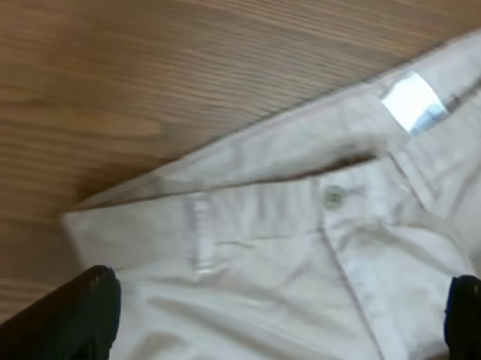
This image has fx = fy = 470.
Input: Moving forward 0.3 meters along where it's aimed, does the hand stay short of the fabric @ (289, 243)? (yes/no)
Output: No.
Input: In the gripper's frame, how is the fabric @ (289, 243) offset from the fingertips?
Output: Right by 0.003 meters, down by 0.153 meters, forward by 0.198 meters.
